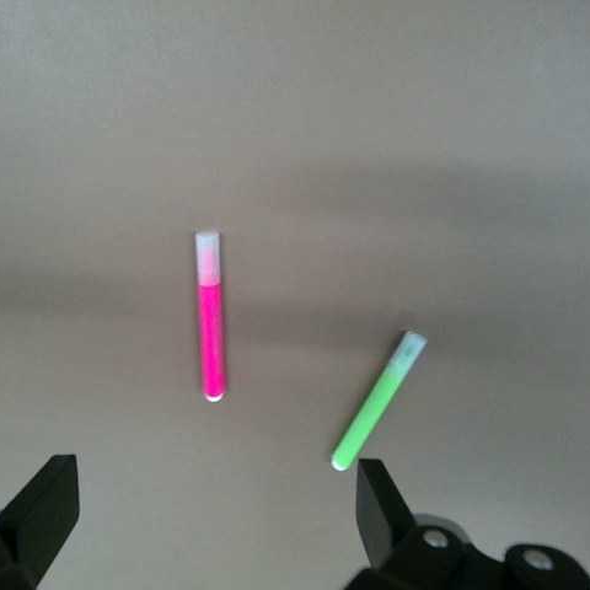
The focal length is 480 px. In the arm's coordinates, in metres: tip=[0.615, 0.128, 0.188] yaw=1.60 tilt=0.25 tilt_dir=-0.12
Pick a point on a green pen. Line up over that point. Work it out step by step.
Green pen: pixel (413, 343)
Going straight down, the gripper lands at: (245, 285)
Error right in the image ~ 0.124 m
Error up in the image ~ -0.043 m
Image right, in the arm's axes = (cos(yaw), sin(yaw)) = (cos(1.60), sin(1.60)) = (-0.029, 1.000)
Image up, in the arm's axes = (-sin(yaw), cos(yaw)) = (-1.000, -0.029)
Move = error right * image right + error up * image up = 0.124 * (-0.029, 1.000) + (-0.043) * (-1.000, -0.029) = (0.039, 0.125) m
New position = tip + move = (0.615, 0.128) + (0.039, 0.125) = (0.654, 0.253) m
Distance to move = sqrt(0.039**2 + 0.125**2) = 0.131 m
Lined up already (within 0.02 m)? 0.131 >= 0.02, so no
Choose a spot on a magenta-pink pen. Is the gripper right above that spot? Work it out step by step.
Magenta-pink pen: pixel (208, 240)
Going straight down, the gripper lands at: (245, 285)
Error right in the image ~ -0.024 m
Error up in the image ~ 0.036 m
Image right, in the arm's axes = (cos(yaw), sin(yaw)) = (cos(1.60), sin(1.60)) = (-0.029, 1.000)
Image up, in the arm's axes = (-sin(yaw), cos(yaw)) = (-1.000, -0.029)
Move = error right * image right + error up * image up = -0.024 * (-0.029, 1.000) + 0.036 * (-1.000, -0.029) = (-0.035, -0.025) m
New position = tip + move = (0.615, 0.128) + (-0.035, -0.025) = (0.580, 0.103) m
Distance to move = sqrt((-0.035)**2 + (-0.025)**2) = 0.043 m
Lined up (within 0.02 m)? 0.043 >= 0.02, so no
